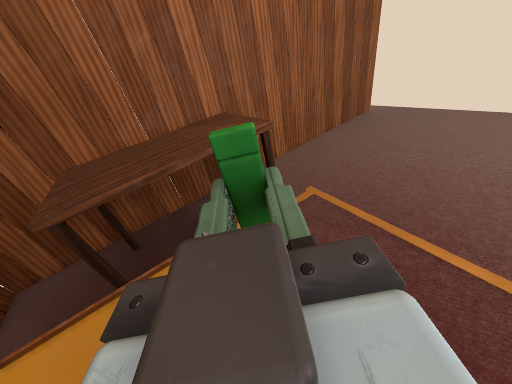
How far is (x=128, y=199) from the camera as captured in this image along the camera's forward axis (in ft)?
5.647

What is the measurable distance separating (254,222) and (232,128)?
7.7cm

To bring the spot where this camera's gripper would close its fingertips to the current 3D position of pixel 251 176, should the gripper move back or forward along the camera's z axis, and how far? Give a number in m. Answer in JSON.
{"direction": "back", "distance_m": 0.021}

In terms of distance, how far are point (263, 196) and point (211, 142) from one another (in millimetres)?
54

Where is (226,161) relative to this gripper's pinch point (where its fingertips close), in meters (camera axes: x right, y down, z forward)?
(-0.014, -0.017, -0.028)

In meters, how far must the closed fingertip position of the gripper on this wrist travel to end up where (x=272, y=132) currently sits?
2.251

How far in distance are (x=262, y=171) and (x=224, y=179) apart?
27mm

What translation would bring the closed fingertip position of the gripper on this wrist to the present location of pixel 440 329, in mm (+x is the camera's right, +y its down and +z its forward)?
(796, 592, 681)

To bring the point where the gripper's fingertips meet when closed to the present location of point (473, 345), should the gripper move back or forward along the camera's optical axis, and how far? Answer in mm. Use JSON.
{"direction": "forward", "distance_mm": 621}

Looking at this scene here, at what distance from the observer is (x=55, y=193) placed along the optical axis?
0.955 m

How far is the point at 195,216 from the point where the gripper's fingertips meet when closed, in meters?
1.805

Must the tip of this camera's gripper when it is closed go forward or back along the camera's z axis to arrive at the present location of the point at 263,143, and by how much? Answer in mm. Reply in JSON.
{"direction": "forward", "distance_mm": 1084}

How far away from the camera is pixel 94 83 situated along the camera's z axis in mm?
1329

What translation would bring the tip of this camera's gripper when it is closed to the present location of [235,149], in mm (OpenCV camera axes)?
(-7, -24, -31)

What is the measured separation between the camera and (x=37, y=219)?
76.7 cm

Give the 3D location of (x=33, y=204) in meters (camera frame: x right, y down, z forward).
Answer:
(-1.583, 0.089, 1.395)

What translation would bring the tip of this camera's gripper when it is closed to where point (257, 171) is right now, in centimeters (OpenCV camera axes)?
(0.7, -1.0, -2.3)

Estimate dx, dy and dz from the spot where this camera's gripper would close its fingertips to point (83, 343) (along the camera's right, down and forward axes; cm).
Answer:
(-33.5, 30.3, 22.9)

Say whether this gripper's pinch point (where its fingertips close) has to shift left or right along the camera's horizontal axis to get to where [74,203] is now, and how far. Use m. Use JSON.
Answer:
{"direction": "left", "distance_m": 0.748}

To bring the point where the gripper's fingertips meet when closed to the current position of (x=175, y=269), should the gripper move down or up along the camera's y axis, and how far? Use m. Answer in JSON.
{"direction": "down", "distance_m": 0.023}
